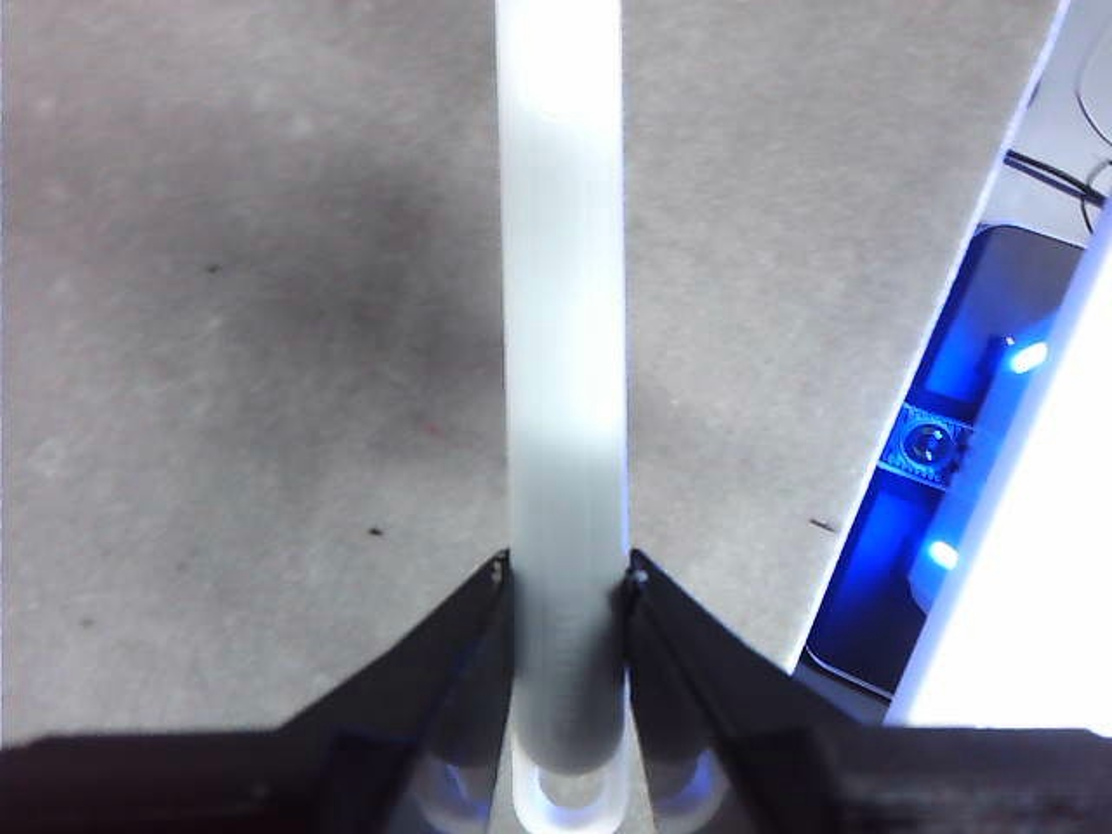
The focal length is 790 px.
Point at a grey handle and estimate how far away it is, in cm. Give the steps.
Pixel: (560, 400)
Edges: (506, 417), (625, 415)
Size in the image = √((625 − 506)² + (417 − 415)²) = 119 px
Real size ≈ 1.8 cm
Distance from the camera = focal length × real size / size in the image = 790 × 1.8 / 119 = 11.9 cm
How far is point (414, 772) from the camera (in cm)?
7.6
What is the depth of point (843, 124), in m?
0.268
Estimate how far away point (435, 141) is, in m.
0.292
